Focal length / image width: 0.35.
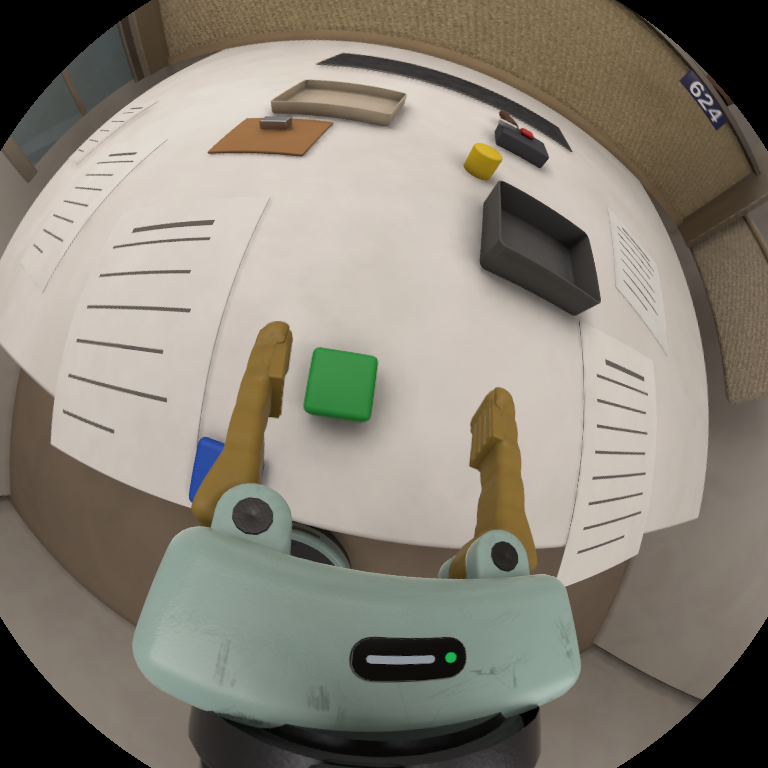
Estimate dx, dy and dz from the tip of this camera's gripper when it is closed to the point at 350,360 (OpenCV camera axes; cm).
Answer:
(-2.7, -1.4, 6.0)

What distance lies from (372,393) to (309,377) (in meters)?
0.047

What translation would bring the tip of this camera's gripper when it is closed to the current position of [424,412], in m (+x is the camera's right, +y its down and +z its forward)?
(0.033, 0.028, 0.099)

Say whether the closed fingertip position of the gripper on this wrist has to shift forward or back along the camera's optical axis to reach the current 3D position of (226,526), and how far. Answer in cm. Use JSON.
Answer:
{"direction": "back", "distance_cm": 9.1}

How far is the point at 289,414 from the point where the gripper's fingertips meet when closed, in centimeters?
11.7

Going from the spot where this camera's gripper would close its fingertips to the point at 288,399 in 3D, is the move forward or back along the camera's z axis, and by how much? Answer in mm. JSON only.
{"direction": "forward", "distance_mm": 81}

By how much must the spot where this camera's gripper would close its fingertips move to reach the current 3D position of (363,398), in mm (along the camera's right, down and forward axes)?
(-17, 13, 57)

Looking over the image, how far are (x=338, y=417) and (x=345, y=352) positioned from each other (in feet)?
0.157

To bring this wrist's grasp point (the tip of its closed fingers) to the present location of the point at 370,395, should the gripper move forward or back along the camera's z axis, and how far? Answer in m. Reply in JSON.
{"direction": "forward", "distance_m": 0.059}

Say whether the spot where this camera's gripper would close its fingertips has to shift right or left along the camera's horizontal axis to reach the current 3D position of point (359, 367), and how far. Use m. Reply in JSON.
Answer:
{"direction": "left", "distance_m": 0.021}

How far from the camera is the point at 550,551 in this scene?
39.38 inches

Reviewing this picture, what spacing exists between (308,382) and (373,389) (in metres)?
0.047

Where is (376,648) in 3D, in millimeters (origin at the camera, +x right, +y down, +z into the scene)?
(-1, 39, 26)

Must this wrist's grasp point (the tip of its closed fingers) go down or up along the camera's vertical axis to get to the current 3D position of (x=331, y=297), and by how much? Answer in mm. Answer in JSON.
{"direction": "up", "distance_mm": 77}

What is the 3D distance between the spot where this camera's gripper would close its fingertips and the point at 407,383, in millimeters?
103

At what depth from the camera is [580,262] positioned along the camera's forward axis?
11.30 inches

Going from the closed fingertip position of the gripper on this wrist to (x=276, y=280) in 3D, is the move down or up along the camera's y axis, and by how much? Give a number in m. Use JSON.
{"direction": "up", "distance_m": 0.096}

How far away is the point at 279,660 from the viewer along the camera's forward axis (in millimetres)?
21

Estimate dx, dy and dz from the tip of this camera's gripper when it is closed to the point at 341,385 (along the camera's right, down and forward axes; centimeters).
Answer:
(-3.3, 0.4, 5.6)

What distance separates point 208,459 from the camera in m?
0.181
